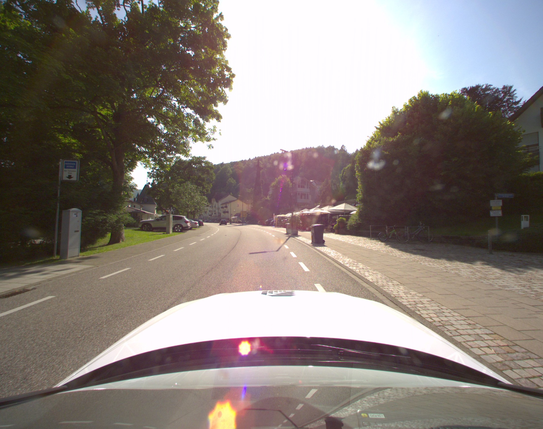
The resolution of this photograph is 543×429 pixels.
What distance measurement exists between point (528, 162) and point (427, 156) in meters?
9.69

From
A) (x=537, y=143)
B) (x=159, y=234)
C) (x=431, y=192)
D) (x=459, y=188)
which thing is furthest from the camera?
(x=537, y=143)

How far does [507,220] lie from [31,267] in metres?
20.3

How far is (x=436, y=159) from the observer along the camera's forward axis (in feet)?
42.9

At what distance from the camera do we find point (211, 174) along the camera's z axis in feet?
191

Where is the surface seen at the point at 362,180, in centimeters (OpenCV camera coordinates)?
(663, -247, 1541)

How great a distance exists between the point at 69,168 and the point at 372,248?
1250 cm

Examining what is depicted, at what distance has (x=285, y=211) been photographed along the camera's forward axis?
168 ft

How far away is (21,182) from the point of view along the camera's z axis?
680 centimetres

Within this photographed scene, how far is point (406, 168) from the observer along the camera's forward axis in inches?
502

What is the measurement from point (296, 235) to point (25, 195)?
1403cm

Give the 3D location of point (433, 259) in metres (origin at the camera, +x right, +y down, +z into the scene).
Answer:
(5.11, 1.49, 6.57)

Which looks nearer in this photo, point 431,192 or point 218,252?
point 218,252

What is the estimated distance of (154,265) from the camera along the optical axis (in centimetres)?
646

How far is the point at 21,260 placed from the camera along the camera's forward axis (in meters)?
7.64

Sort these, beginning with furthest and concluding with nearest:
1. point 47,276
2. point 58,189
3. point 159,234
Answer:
point 159,234 > point 58,189 > point 47,276

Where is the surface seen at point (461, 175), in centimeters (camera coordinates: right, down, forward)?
(1124, -225, 1226)

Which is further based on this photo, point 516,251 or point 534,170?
point 534,170

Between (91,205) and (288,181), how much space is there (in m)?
50.5

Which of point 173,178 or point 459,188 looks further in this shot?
point 173,178

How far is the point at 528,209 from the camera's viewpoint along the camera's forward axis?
1453cm

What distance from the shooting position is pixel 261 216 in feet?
186

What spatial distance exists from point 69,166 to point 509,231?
1733 centimetres
